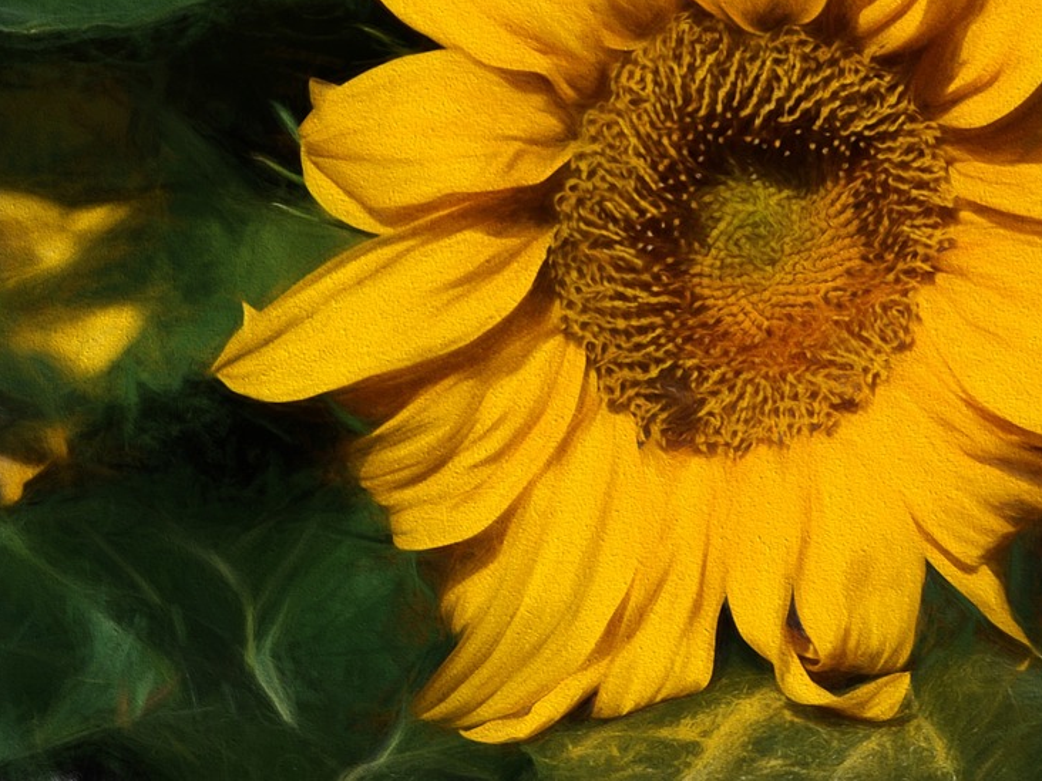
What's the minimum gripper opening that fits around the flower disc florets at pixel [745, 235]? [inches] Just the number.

3.0

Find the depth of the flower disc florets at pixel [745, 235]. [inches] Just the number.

20.8

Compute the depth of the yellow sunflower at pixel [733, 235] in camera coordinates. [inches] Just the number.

20.8

